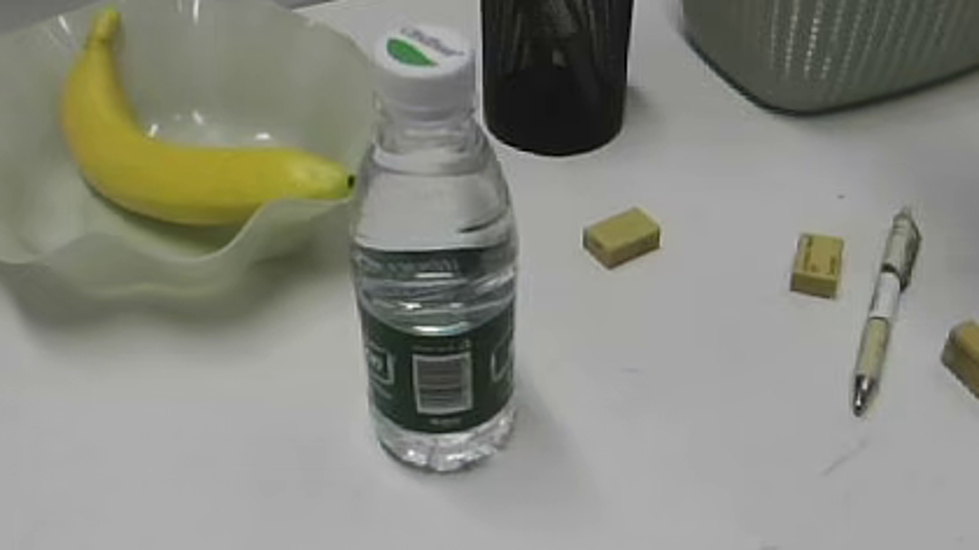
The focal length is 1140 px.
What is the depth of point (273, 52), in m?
0.585
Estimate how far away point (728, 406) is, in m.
0.482
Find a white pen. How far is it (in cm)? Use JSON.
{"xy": [893, 273], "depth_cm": 54.1}
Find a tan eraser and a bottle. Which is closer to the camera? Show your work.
Tan eraser: pixel (977, 360), depth ≈ 48.4 cm
Bottle: pixel (434, 215), depth ≈ 36.1 cm
Depths: 36.1 < 48.4
Closer: bottle
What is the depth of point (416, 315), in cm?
38.4
